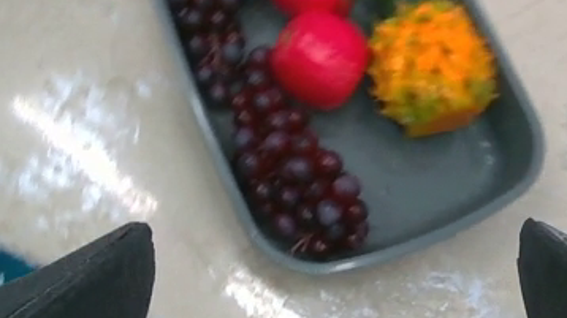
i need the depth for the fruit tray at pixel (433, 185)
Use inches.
about 21.2 inches
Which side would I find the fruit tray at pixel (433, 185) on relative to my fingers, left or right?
right
